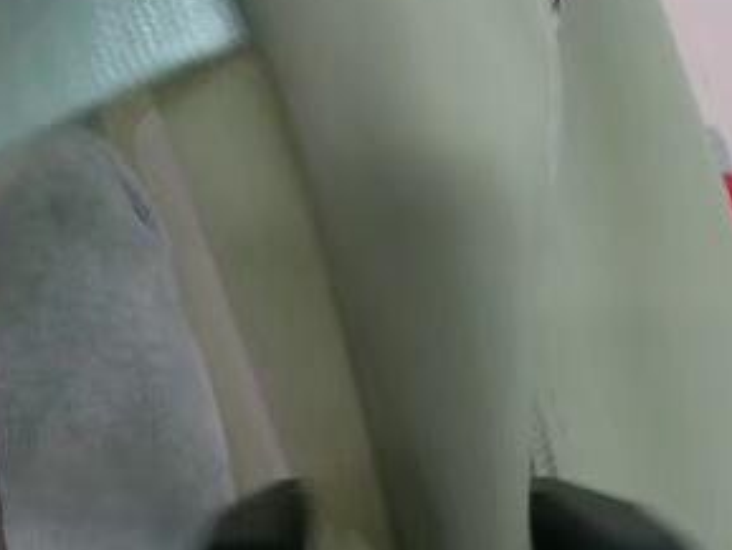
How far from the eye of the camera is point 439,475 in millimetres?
79

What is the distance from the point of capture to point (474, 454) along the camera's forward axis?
79 millimetres

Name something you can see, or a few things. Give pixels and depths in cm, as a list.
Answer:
- green pouch [386,178]: 8.1 cm

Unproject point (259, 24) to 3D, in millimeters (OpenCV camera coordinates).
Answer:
(-9, -20, 84)

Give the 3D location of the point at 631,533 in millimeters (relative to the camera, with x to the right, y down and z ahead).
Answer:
(20, 20, 75)

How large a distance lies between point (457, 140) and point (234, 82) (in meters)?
0.021

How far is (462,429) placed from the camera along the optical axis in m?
0.079

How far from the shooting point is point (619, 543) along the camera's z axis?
7.4cm

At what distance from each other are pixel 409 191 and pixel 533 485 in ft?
0.084

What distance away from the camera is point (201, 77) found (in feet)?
0.292

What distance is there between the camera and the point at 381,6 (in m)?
0.085

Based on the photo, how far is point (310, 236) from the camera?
88mm

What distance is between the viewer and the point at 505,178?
0.263 feet
